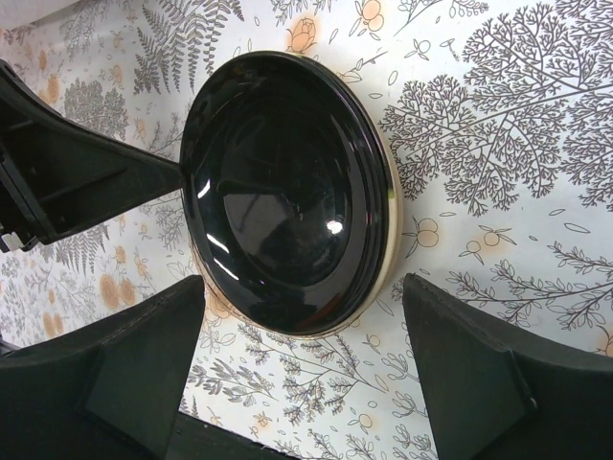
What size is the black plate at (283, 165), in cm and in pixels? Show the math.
True span ≈ 14.2 cm
Opposite edges: (285, 54), (285, 333)
Span in the image = 333 - 54 = 279 px
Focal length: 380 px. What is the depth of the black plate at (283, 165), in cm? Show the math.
Depth = focal length · true span / span in the image = 380 · 14.2 / 279 = 19.3 cm
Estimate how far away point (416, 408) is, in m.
0.21
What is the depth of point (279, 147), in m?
0.20
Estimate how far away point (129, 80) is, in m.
0.33
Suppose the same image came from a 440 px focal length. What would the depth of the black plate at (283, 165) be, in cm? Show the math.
Depth = focal length · true span / span in the image = 440 · 14.2 / 279 = 22.4 cm
